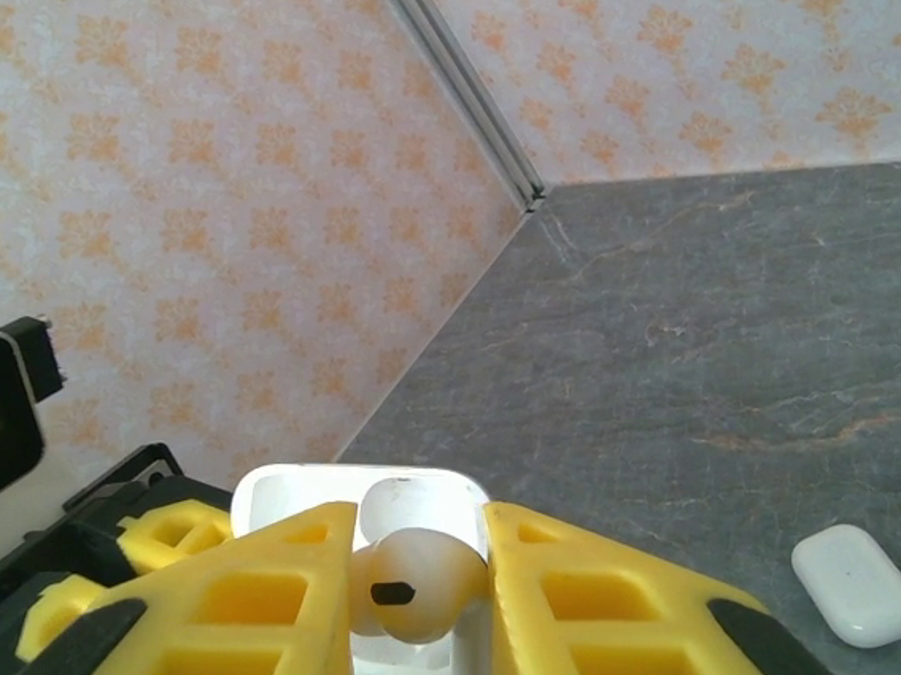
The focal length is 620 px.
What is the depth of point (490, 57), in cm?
80.1
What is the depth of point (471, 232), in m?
0.893
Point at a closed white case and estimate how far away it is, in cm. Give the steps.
Pixel: (858, 582)
Edge pixels: (820, 612), (894, 563)
Apparent size = sqrt((894 - 820)**2 + (612 - 563)**2) = 89 px
Real size ~ 4.5 cm
Depth = focal length * real size / apparent size = 620 * 4.5 / 89 = 31.3 cm
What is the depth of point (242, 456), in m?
0.723
